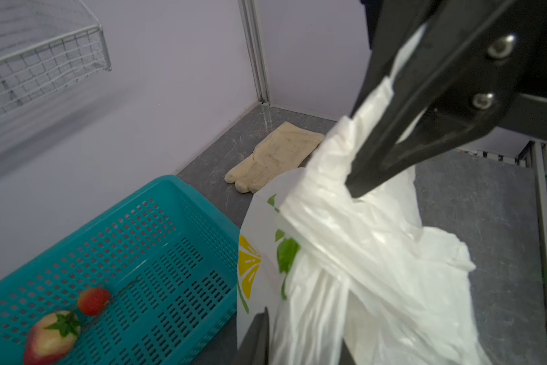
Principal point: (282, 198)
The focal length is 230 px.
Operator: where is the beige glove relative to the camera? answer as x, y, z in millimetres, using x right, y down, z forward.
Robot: (-29, -93, 551)
